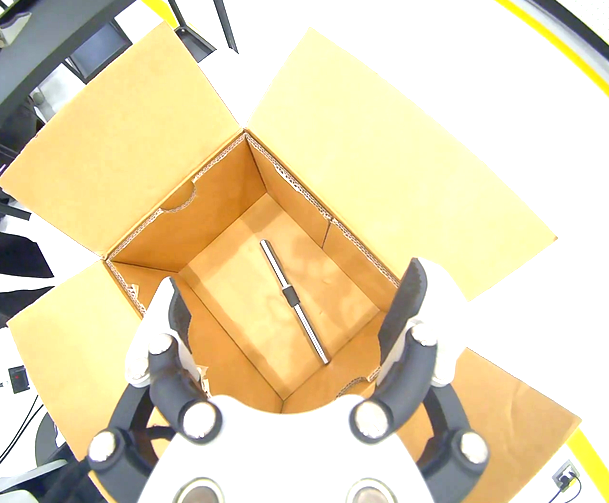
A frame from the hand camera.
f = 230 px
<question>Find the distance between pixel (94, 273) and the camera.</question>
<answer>24.5 cm</answer>
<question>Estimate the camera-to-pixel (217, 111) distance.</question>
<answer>25.0 cm</answer>
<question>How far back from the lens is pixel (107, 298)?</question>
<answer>24.0 cm</answer>
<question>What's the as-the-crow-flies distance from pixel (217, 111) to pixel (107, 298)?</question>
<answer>23.8 cm</answer>
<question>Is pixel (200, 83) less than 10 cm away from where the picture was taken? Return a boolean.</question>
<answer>false</answer>
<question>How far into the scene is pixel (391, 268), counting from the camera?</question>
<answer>22.8 cm</answer>
